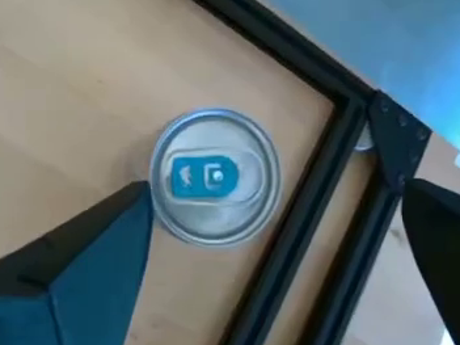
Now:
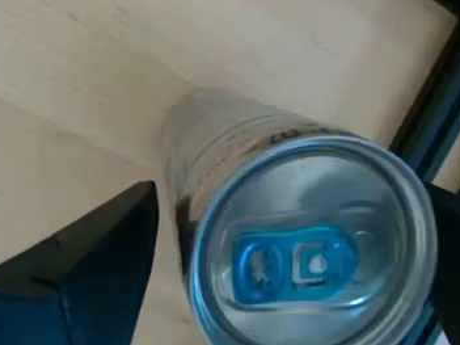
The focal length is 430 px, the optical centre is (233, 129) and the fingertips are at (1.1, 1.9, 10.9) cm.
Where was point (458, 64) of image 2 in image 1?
[334, 135]
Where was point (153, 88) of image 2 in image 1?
[115, 135]
